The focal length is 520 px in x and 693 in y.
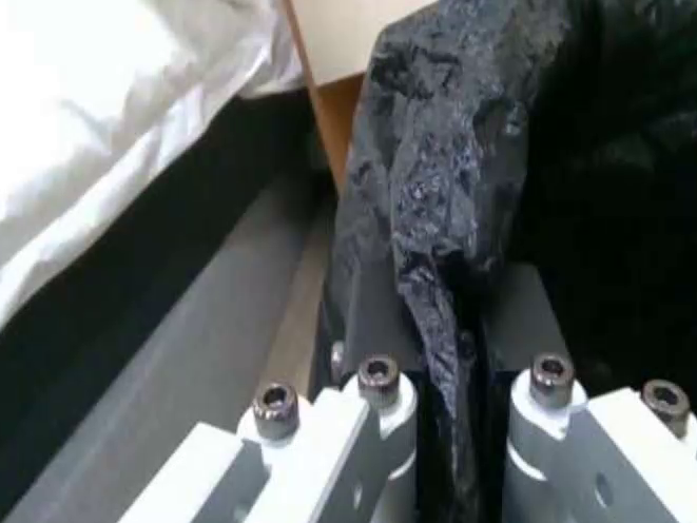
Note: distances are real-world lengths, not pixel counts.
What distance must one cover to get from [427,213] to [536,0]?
54 millimetres

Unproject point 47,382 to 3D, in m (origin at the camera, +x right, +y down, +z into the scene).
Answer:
(-0.280, 0.084, 0.506)

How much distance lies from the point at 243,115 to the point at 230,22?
16.0 centimetres

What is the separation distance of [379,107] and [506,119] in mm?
41

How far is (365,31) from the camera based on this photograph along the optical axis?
0.745 metres

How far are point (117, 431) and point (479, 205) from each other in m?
0.550

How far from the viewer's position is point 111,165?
52.5cm

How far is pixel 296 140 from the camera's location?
103.1 cm

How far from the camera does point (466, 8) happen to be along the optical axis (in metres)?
0.127

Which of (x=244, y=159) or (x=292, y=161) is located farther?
(x=292, y=161)

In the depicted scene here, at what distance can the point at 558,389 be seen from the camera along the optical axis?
89 mm

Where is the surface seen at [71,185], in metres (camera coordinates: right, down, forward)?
(-0.250, -0.052, 0.486)

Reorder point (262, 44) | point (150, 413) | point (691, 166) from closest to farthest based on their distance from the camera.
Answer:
point (691, 166), point (150, 413), point (262, 44)

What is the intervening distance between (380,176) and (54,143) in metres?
0.433

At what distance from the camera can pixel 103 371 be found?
1.856 ft

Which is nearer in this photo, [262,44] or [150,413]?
[150,413]

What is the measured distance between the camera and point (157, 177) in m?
0.630

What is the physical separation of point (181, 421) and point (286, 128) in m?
0.474

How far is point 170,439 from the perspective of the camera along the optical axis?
624mm

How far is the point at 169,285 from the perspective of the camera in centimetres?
65.7

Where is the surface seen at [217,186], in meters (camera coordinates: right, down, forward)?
(-0.183, -0.080, 0.745)

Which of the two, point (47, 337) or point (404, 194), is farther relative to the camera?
point (47, 337)

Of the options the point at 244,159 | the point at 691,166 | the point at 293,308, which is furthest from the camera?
the point at 293,308
